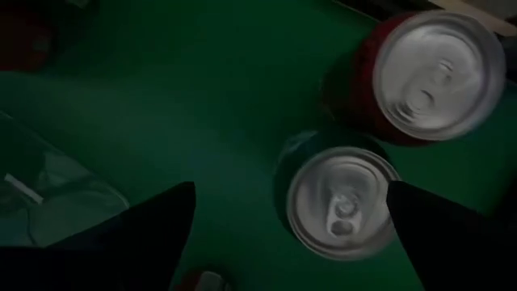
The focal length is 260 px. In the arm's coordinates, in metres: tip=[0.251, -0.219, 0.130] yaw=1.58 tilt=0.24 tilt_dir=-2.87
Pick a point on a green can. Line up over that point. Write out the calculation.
Green can: at (334, 175)
Spot straight below the gripper: (280, 147)
Gap right in the picture ≈ 0.024 m
Gap up in the picture ≈ 0.004 m
Picture right, in the arm's axes = (cos(yaw), sin(yaw)) = (cos(1.58), sin(1.58)) = (-0.009, 1.000)
Picture up, in the arm's axes = (-sin(yaw), cos(yaw)) = (-1.000, -0.009)
Move = gap right * picture right + gap up * picture up = 0.024 * (-0.009, 1.000) + 0.004 * (-1.000, -0.009) = (-0.004, 0.024) m
Target = tip + move = (0.251, -0.219) + (-0.004, 0.024) = (0.247, -0.195) m
Distance to move = sqrt((-0.004)^2 + 0.024^2) = 0.024 m
Lined up before the move (within 0.02 m)? 0.024 >= 0.02, so no
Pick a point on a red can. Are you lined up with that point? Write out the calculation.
Red can: at (422, 95)
Spot straight below the gripper: (280, 147)
Gap right in the picture ≈ 0.062 m
Gap up in the picture ≈ 0.041 m
Picture right, in the arm's axes = (cos(yaw), sin(yaw)) = (cos(1.58), sin(1.58)) = (-0.009, 1.000)
Picture up, in the arm's axes = (-sin(yaw), cos(yaw)) = (-1.000, -0.009)
Move = gap right * picture right + gap up * picture up = 0.062 * (-0.009, 1.000) + 0.041 * (-1.000, -0.009) = (-0.042, 0.062) m
Target = tip + move = (0.251, -0.219) + (-0.042, 0.062) = (0.209, -0.157) m
Distance to move = sqrt((-0.042)^2 + 0.062^2) = 0.075 m
Lined up (within 0.02 m)? 0.075 >= 0.02, so no
